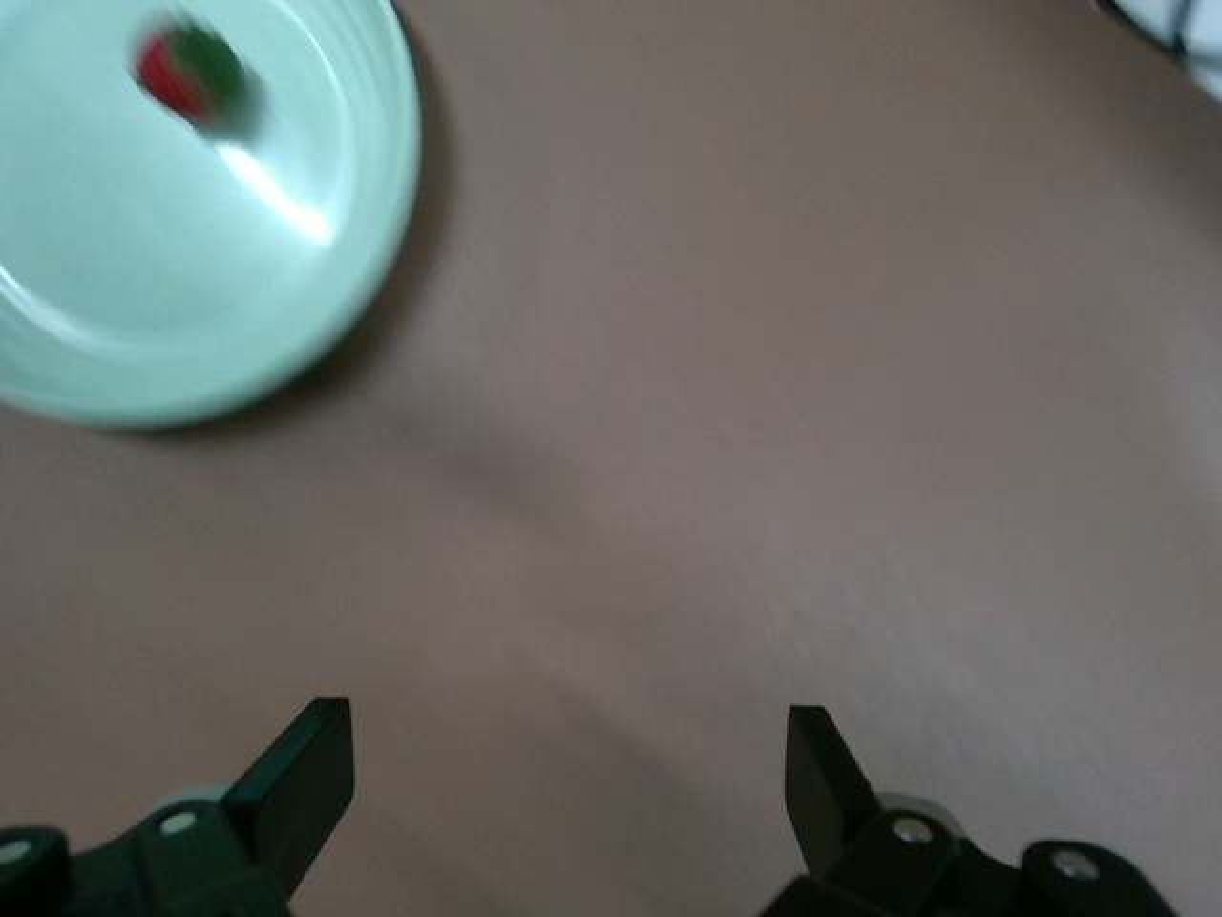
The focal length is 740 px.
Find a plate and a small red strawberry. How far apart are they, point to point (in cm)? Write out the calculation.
Plate: at (184, 266), depth ~ 26.1 cm
Small red strawberry: at (188, 67), depth ~ 24.0 cm
Gap in the image plane ~ 6.1 cm
Depth gap = 26.1 - 24.0 = 2.1 cm
Total distance = sqrt(gap in the image plane**2 + depth gap**2) = sqrt(6.1**2 + 2.1**2) = 6.5 cm
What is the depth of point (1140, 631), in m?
0.29
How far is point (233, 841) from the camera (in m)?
0.10
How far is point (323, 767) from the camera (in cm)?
13.7
